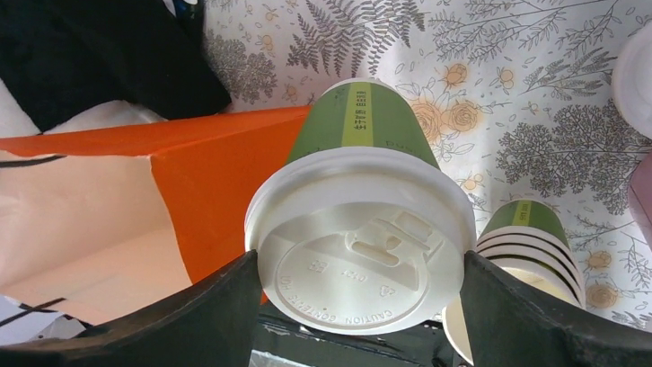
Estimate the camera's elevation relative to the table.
It's 38.3 centimeters up.
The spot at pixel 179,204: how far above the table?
Its height is 25.5 centimeters.
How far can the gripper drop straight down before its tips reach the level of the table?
The drop is 26.3 centimeters.
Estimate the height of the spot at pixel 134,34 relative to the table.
Its height is 7.3 centimeters.
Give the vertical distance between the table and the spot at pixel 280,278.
Its height is 28.5 centimeters.
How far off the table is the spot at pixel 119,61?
It's 8.2 centimeters up.
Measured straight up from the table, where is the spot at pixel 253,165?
It's 19.1 centimeters up.
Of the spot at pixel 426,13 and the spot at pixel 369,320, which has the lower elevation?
It's the spot at pixel 426,13.
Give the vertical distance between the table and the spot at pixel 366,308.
It's 27.0 centimeters up.
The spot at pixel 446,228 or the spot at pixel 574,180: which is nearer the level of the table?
It's the spot at pixel 574,180.
